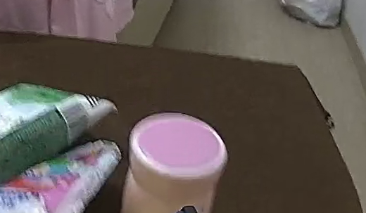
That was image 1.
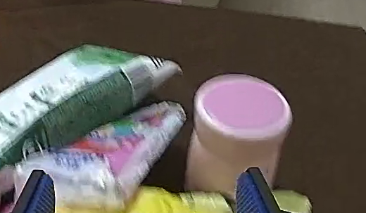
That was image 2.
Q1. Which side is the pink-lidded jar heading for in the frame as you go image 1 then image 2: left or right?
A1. right

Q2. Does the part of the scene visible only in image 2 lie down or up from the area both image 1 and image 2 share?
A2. down

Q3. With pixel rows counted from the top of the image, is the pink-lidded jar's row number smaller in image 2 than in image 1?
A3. yes

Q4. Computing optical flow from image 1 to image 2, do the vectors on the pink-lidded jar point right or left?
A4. right

